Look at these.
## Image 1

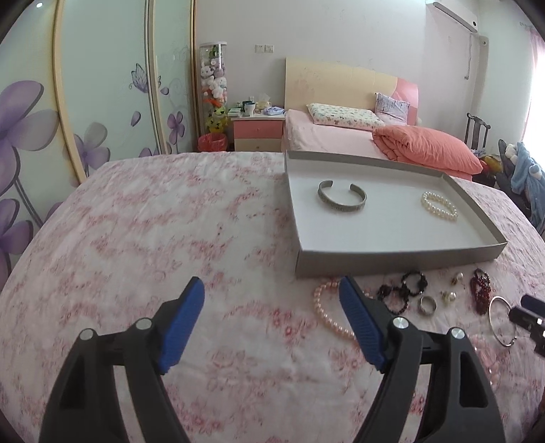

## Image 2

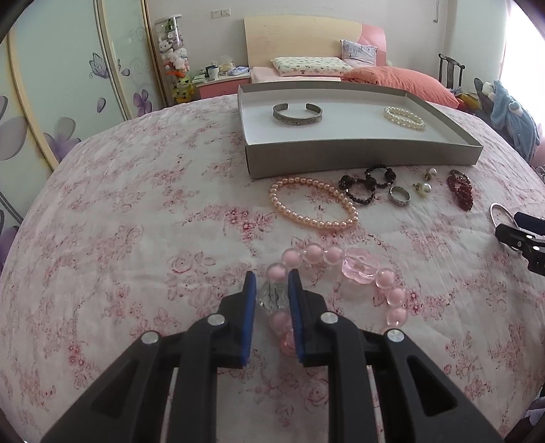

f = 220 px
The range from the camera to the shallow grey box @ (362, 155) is 18 centimeters.
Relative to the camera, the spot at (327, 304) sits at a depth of 12 centimeters.
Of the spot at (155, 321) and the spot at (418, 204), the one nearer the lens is the spot at (155, 321).
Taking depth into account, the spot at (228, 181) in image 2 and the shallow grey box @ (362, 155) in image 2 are 12 centimeters apart.
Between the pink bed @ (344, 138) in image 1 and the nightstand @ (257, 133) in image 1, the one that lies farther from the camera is the nightstand.
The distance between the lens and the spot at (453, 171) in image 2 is 19 centimeters.
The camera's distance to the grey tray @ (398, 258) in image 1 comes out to 17 centimeters.
